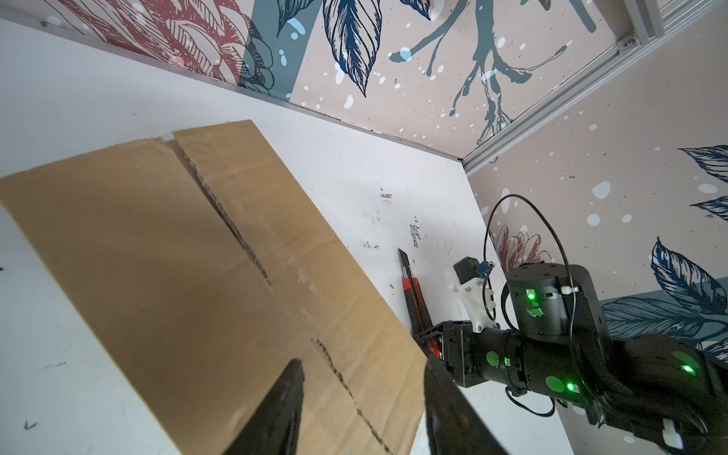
[request] how far forward must the claw go to be level with the red-and-black utility knife
A) 52 cm
B) 25 cm
C) 17 cm
D) 36 cm
[reply] B
[request] How far left or right should I steer the arm to line up with the red-and-black utility knife?
A) 9 cm left
B) 9 cm right
[reply] B
